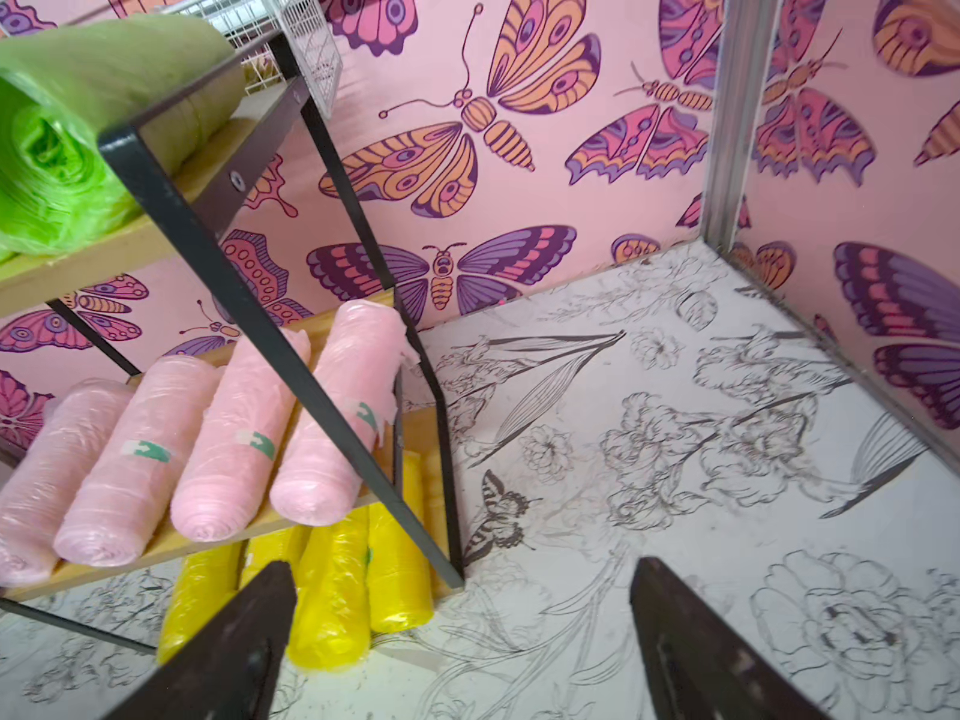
> Find the gripper-frame vertical offset from the pointing axis to the green roll located at (x=89, y=88). Report lengths in millimetres.
Up by 99 millimetres.
> Is the TCP nearer the stray pink roll located at (x=9, y=556) or the yellow roll located at (x=396, y=571)?
The yellow roll.
> how far left or right do the fingers have to go to be in line with the green roll located at (x=89, y=88)
Report lengths in millimetres.
Left by 108 millimetres.
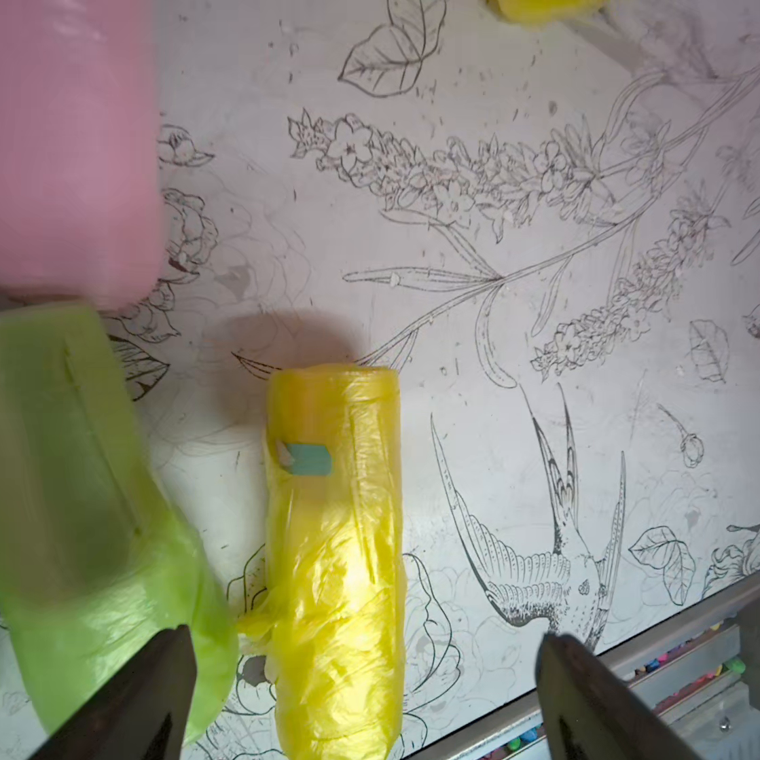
> Find the gripper-frame vertical offset from the pointing axis to the pink roll located at (x=44, y=66). Report lengths in millimetres.
Up by 107 millimetres.
> how far left or right do the fingers have to go to be in line with the yellow roll located at (x=324, y=623)
Report lengths in millimetres.
Left by 16 millimetres.
